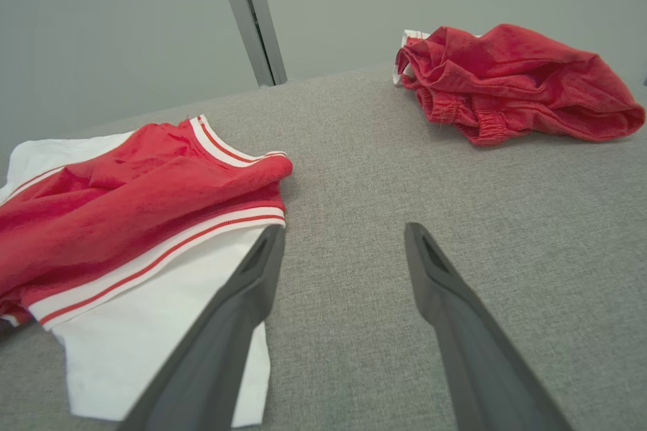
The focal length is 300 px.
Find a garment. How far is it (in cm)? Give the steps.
Position in the image: (503, 84)
Edge pixels: (516, 26), (520, 135)
Span in pixels = sqrt((520 - 516)^2 + (135 - 26)^2) = 109 px
True span ≈ 7.7 cm
Depth = focal length * true span / span in pixels = 300 * 7.7 / 109 = 21.2 cm
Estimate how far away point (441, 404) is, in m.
0.136
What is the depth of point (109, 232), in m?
0.180
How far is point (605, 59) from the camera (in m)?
0.756
